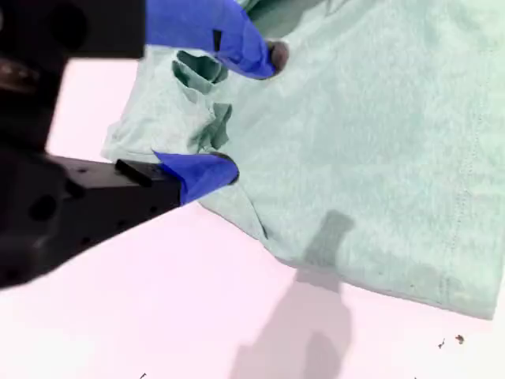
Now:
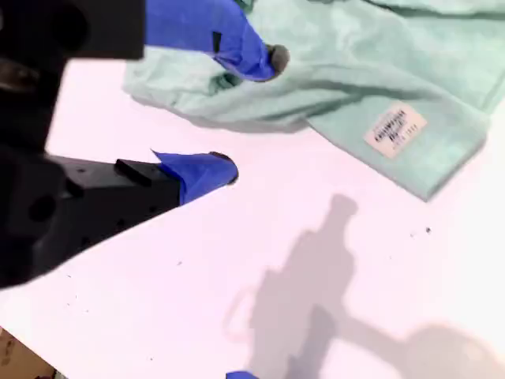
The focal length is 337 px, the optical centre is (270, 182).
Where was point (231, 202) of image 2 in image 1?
[222, 291]
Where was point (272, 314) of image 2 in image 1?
out of view
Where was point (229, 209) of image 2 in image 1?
[218, 300]
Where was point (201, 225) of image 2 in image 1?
[183, 320]
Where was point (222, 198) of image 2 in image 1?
[211, 285]
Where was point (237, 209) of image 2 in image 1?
[228, 300]
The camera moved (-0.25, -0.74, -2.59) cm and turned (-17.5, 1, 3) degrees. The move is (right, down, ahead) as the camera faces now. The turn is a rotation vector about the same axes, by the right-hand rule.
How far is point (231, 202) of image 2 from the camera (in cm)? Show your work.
Same point in image 1: (222, 291)
Lens distortion: too large to triangulate
Depth by eye ≈ 24.7 cm
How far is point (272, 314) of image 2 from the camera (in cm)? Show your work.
Same point in image 1: out of view, so can't triangulate
Depth by eye ≈ 22.9 cm
